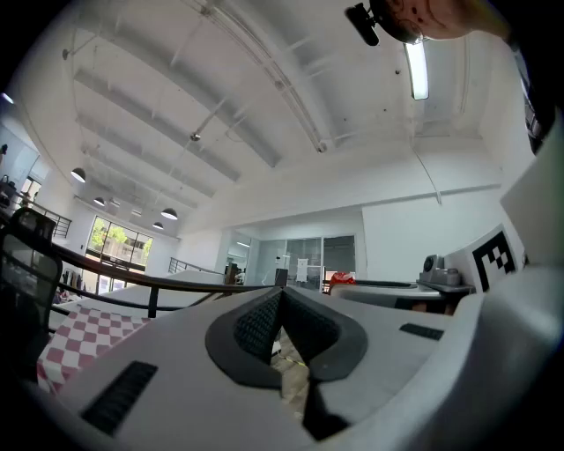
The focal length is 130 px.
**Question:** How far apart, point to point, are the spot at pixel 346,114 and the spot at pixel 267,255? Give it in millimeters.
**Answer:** 4658

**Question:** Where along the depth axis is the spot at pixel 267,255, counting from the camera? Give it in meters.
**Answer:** 4.886

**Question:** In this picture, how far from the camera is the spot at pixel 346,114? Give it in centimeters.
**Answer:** 171.7

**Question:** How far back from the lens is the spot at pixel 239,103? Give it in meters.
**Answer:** 1.813

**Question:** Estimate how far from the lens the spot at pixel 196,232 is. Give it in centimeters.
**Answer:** 466.6

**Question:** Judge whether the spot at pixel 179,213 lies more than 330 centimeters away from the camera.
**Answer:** Yes

